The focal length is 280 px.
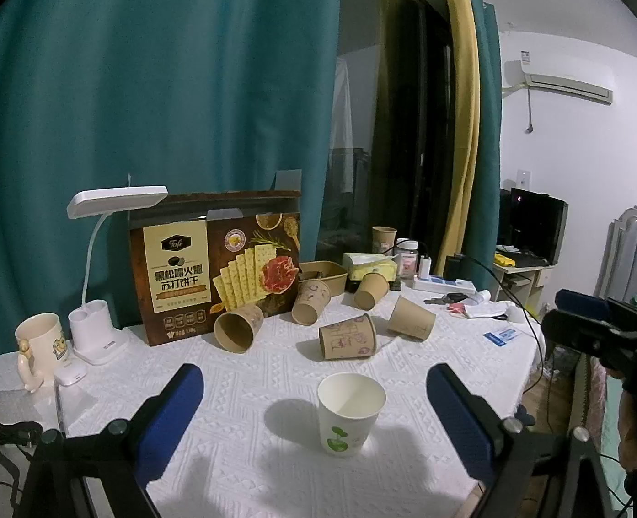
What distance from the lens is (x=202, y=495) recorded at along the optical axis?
0.614 ft

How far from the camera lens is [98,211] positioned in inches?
10.30

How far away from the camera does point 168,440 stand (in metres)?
0.07

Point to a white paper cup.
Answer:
(350, 412)

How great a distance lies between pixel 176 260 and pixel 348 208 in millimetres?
1218

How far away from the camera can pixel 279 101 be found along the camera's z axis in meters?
0.56

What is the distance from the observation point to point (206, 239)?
1.481 ft

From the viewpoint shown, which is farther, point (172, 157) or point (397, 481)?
point (172, 157)

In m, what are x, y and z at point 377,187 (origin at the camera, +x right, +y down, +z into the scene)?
(0.307, -0.375, 1.423)

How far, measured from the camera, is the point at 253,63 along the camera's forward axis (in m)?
0.51

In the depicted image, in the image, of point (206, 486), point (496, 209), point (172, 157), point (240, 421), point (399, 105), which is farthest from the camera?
point (399, 105)

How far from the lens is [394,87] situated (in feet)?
4.05

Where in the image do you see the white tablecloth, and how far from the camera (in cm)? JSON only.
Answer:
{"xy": [270, 499], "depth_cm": 19.8}

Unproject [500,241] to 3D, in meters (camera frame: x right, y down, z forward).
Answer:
(1.231, -0.145, 1.616)

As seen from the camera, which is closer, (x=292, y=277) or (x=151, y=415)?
(x=151, y=415)

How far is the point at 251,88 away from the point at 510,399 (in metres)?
0.79

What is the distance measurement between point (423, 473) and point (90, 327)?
0.54m

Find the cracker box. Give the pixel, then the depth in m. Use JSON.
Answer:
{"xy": [216, 271], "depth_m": 0.476}

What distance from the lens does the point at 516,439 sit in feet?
0.17

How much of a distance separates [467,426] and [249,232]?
0.48 m
